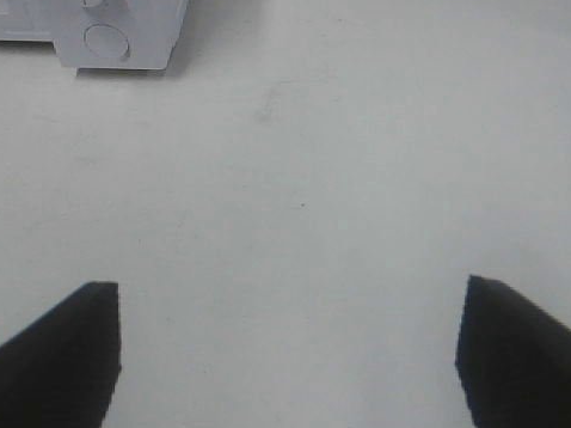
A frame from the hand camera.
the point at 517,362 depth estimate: 98mm
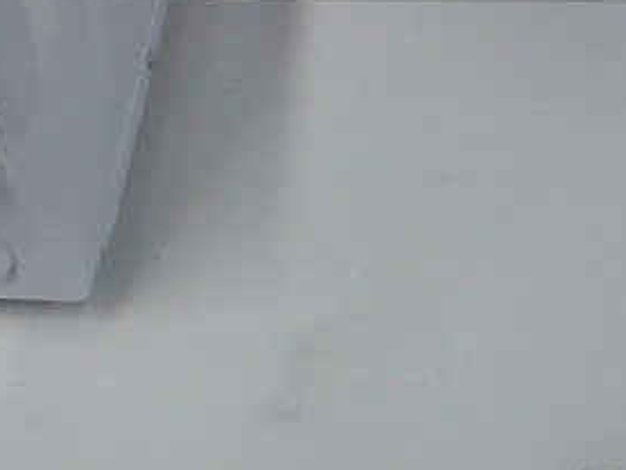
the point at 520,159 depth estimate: 564mm
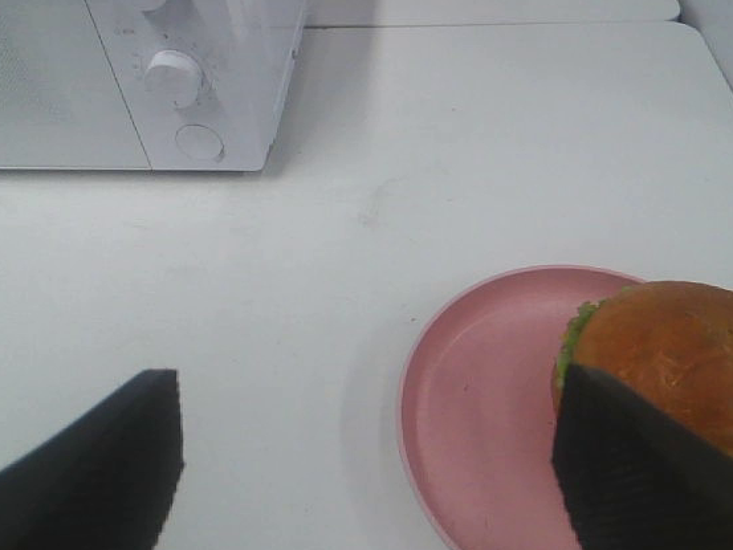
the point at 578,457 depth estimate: 113mm
